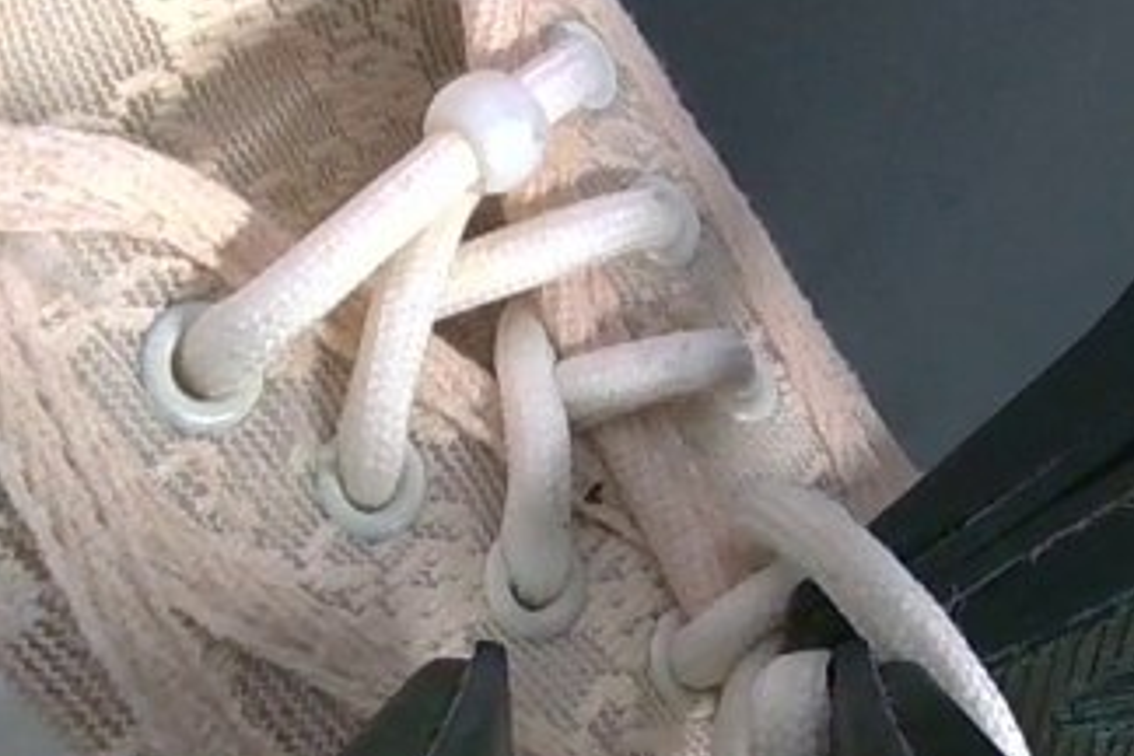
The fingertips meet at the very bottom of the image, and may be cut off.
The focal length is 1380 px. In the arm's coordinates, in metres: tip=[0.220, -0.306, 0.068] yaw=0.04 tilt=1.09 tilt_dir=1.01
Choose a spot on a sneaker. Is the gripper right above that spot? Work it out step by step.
Sneaker: at (162, 299)
Spot straight below the gripper: (592, 738)
Offset right in the image ≈ -0.034 m
Offset up in the image ≈ 0.026 m
Image right, in the arm's axes = (cos(yaw), sin(yaw)) = (cos(0.04), sin(0.04)) = (0.999, 0.040)
Image up, in the arm's axes = (-sin(yaw), cos(yaw)) = (-0.040, 0.999)
Move = offset right × image right + offset up × image up = -0.034 × (0.999, 0.040) + 0.026 × (-0.040, 0.999) = (-0.035, 0.025) m
Goal = tip + move = (0.220, -0.306) + (-0.035, 0.025) = (0.185, -0.281) m
Distance to move = √((-0.035)² + 0.025²) = 0.043 m
Lined up (within 0.02 m)? 0.043 ≥ 0.02, so no
